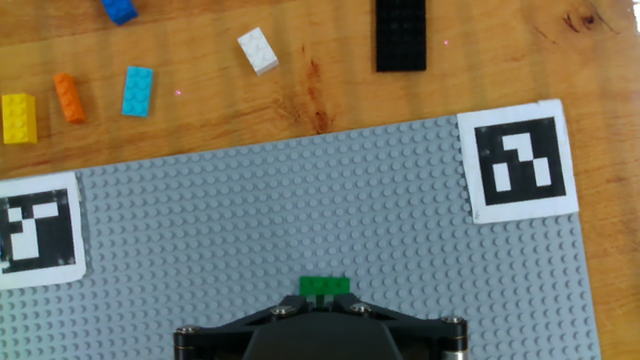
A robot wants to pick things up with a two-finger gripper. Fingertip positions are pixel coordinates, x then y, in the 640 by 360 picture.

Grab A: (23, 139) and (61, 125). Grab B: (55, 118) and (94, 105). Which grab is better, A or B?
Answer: B

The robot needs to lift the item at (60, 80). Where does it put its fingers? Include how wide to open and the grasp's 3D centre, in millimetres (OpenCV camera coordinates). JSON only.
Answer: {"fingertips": [[49, 107], [93, 91]], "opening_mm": 31, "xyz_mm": [-164, -56, 294]}

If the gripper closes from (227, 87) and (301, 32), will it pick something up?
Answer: Yes

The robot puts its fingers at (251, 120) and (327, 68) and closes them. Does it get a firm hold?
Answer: No

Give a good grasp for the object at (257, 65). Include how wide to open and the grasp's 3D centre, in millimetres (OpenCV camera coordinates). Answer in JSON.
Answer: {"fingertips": [[233, 67], [285, 39]], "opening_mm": 38, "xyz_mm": [-41, -85, 290]}

